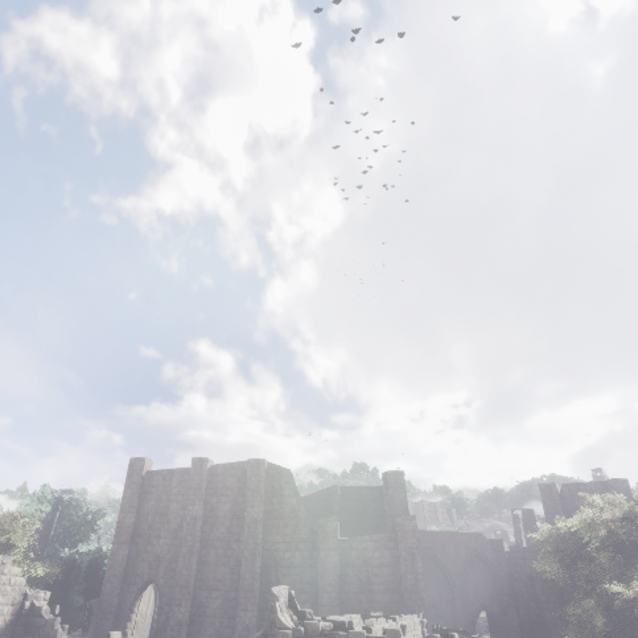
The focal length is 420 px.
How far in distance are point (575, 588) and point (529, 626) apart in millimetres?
4528

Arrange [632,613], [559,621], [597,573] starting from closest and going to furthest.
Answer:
[632,613]
[597,573]
[559,621]

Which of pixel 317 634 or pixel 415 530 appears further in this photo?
pixel 415 530

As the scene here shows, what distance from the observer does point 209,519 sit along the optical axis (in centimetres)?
2797

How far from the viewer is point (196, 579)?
25.9 meters

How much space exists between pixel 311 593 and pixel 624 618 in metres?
16.0

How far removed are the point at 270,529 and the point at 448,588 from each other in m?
16.4

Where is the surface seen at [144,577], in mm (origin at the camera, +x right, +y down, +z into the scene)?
(-11639, 17580, 26269)

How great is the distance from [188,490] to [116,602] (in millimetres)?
7838

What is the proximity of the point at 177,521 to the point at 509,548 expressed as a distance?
29575 millimetres

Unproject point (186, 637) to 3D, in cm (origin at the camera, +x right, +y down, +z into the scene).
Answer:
(-810, 1974, 2403)

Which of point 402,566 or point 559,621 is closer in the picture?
point 402,566

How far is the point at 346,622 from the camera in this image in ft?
49.6

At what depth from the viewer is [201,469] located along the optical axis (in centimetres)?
2959

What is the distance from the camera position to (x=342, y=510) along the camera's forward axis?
3596 cm

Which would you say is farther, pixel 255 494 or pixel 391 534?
pixel 255 494

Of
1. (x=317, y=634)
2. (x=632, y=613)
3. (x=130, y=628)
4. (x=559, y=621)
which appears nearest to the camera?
(x=317, y=634)

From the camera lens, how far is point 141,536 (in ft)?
90.9

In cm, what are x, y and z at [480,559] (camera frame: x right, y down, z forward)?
(1298, 2015, 3408)

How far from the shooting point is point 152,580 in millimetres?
26232

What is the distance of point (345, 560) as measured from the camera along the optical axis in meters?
26.0

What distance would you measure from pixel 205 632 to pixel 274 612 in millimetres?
13131

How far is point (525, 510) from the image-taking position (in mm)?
43313
